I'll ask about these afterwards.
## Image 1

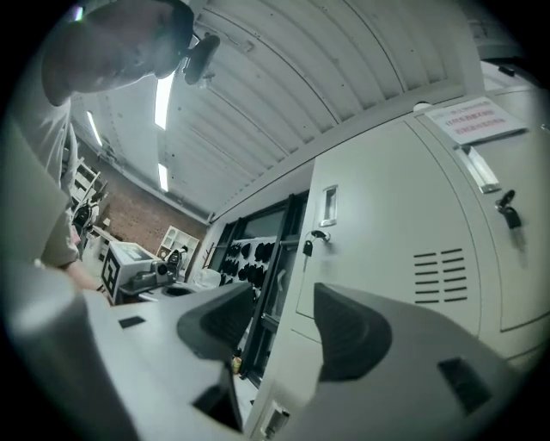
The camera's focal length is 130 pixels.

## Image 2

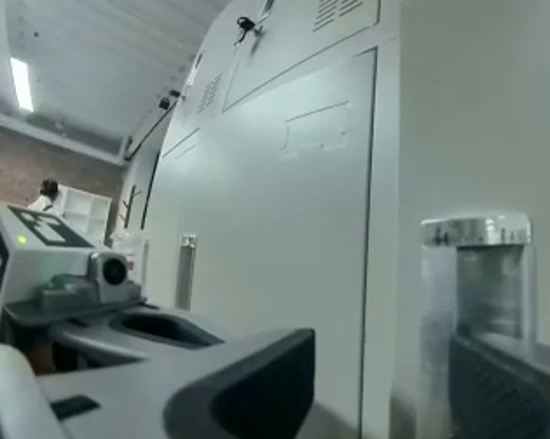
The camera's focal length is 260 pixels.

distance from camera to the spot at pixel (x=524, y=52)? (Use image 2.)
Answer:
0.08 meters
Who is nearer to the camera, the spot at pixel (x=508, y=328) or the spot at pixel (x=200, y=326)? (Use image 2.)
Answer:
The spot at pixel (x=508, y=328)
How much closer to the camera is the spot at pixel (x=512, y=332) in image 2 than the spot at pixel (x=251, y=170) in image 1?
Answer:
1.92 meters
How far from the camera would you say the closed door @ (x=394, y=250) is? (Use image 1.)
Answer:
0.14 meters
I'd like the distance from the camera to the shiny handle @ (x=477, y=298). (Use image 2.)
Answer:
0.09 meters
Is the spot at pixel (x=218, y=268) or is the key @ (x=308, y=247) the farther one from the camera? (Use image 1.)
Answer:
The spot at pixel (x=218, y=268)
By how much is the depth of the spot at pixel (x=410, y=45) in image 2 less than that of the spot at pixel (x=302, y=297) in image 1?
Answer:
0.06 meters
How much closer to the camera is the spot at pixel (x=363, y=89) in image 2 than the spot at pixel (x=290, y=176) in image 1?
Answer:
1.35 meters
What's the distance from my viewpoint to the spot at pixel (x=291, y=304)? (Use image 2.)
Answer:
0.18 meters
